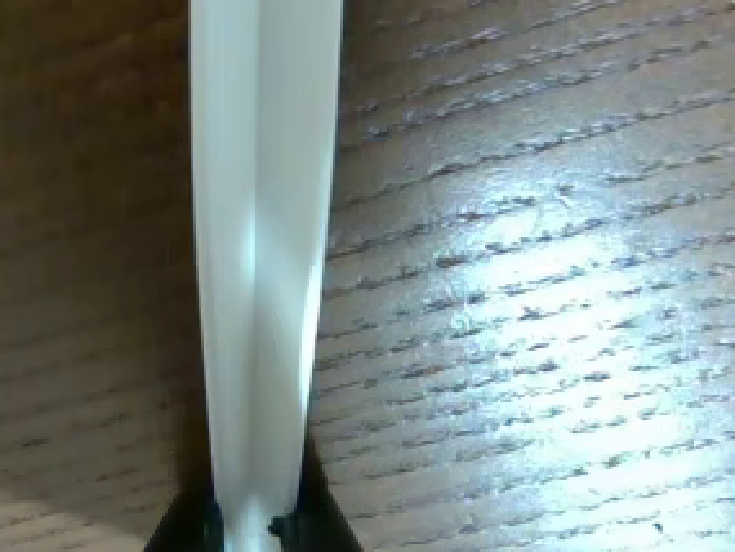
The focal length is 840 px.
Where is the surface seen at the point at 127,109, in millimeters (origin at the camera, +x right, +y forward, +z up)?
(-21, 70, 14)

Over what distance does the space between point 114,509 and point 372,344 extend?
0.117ft

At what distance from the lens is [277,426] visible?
86mm

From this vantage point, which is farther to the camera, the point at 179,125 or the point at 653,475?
the point at 653,475

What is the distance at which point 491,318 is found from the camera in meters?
0.086

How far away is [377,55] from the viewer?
7.0cm

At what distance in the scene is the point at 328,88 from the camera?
0.070 meters

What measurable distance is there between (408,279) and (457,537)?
36mm

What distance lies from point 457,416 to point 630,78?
1.51 inches

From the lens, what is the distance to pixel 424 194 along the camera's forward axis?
0.255 ft

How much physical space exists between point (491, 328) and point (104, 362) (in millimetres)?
39

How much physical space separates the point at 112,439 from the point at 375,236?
3.6 cm

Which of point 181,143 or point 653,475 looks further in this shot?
point 653,475

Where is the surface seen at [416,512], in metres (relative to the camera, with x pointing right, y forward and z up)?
(0.005, 0.098, -0.027)

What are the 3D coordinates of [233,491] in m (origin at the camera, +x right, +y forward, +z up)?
(-0.014, 0.089, -0.023)

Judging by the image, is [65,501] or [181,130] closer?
[181,130]

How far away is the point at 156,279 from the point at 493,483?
45 mm

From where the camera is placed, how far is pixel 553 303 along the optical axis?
0.086 metres

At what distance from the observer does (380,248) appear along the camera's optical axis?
8.0cm

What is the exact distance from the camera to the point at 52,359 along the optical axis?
0.082 meters

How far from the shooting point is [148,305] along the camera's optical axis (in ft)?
0.262
